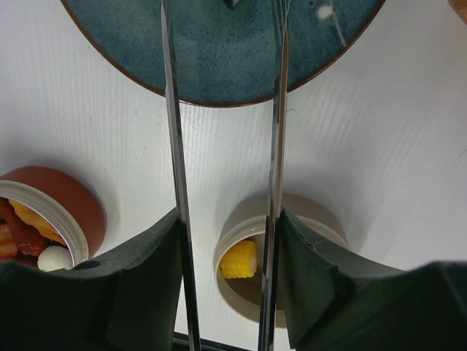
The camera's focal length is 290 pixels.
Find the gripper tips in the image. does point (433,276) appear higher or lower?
lower
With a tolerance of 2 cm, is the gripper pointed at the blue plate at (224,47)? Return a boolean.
false
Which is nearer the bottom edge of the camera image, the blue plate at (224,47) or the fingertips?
the fingertips
